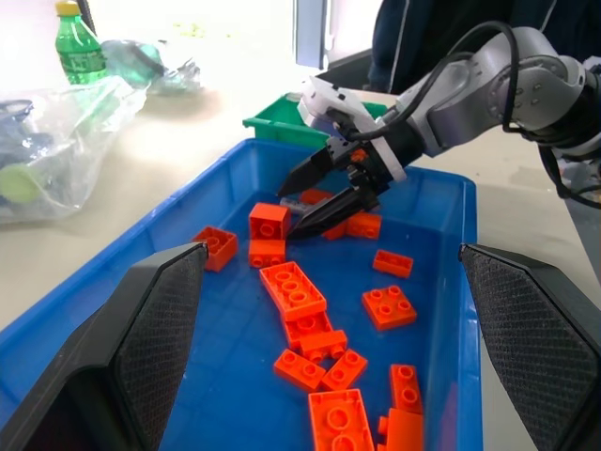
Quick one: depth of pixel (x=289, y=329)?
25.3 cm

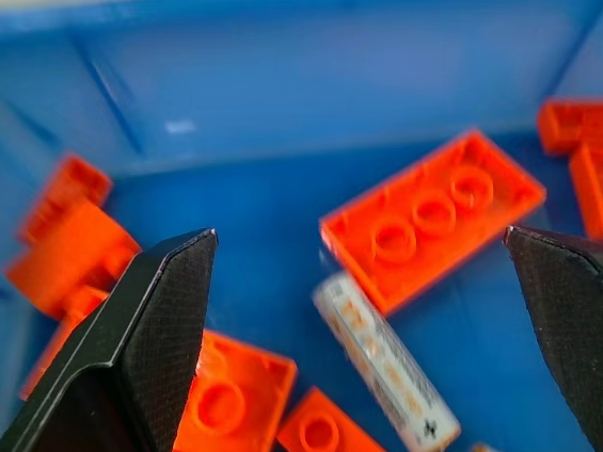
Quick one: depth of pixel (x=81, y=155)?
14.7 cm

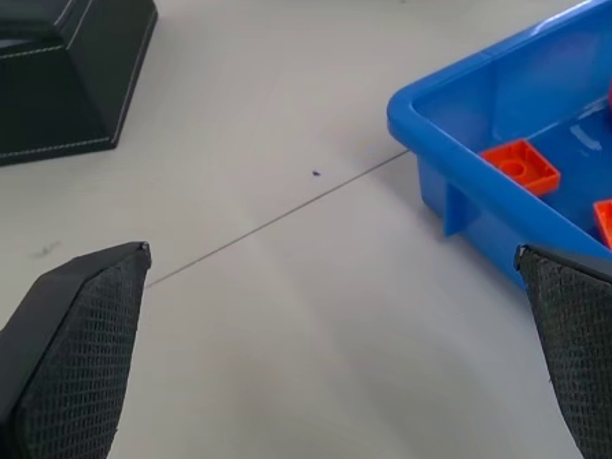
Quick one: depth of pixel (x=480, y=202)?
19.2 cm

